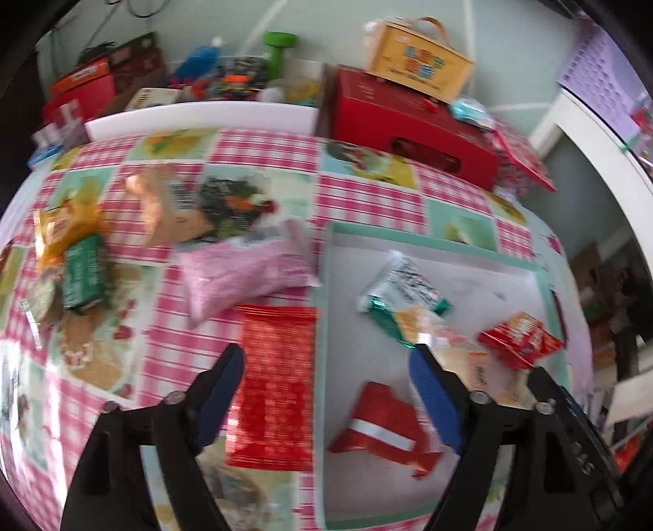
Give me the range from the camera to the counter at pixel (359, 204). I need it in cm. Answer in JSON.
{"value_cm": 24.6}

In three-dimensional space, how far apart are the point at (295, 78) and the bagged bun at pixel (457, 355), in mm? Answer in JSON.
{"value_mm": 603}

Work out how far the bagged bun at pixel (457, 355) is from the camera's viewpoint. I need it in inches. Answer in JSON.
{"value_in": 5.5}

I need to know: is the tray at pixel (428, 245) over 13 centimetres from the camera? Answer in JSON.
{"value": true}

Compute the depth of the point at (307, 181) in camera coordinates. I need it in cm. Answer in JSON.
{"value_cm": 24.5}

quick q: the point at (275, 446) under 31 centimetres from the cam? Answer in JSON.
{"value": true}

